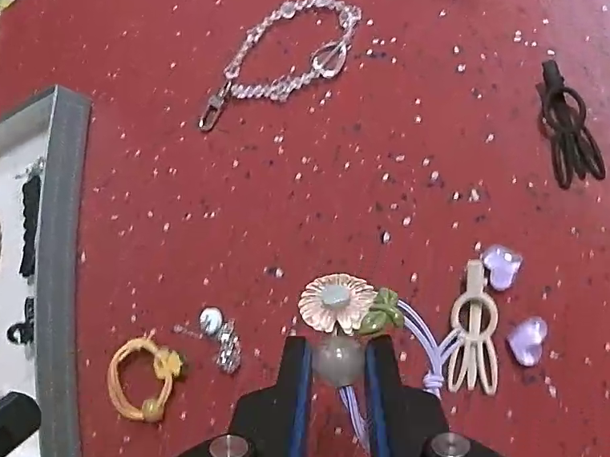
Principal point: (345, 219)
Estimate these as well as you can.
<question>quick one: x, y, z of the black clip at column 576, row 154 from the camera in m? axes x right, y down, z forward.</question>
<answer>[0.102, -0.032, 0.189]</answer>
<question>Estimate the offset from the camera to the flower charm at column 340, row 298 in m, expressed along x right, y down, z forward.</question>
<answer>[0.002, 0.018, 0.130]</answer>
